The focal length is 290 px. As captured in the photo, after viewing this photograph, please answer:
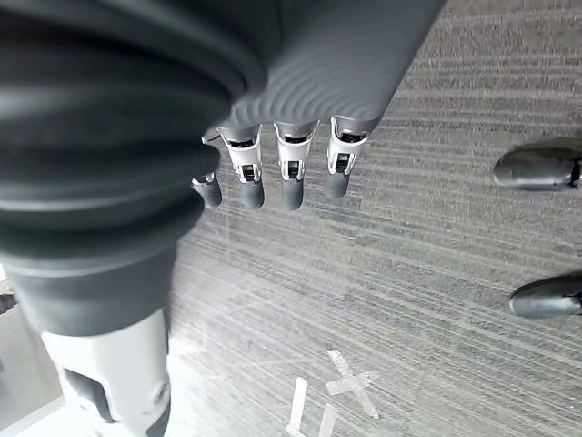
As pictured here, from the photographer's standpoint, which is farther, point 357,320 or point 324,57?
point 357,320

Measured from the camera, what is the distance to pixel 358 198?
66.1cm

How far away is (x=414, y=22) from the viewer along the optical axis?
0.074 m

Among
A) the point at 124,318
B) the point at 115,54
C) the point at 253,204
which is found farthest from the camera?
the point at 253,204

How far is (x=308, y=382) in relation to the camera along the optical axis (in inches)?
35.45

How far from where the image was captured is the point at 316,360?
33.81 inches

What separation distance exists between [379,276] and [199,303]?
0.755 metres

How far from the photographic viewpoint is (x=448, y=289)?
600 millimetres

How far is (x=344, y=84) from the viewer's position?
0.096 m

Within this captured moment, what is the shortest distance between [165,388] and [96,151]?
0.231ft

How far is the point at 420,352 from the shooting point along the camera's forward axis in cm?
66.6

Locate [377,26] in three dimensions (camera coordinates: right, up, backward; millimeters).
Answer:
(26, 53, -74)

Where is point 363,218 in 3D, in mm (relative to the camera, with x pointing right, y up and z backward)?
(199, 35, -666)

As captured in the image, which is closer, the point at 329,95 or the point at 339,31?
the point at 339,31

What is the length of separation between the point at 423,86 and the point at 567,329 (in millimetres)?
507

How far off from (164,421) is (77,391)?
34 mm

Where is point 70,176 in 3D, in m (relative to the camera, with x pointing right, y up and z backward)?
(-0.031, 0.009, -0.043)

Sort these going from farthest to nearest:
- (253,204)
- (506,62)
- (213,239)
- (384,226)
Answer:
(213,239), (384,226), (506,62), (253,204)

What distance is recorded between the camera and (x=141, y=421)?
0.075 m

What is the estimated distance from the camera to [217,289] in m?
1.062

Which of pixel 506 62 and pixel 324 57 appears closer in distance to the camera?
pixel 324 57

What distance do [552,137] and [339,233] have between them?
0.414 m

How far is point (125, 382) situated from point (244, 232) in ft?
2.765
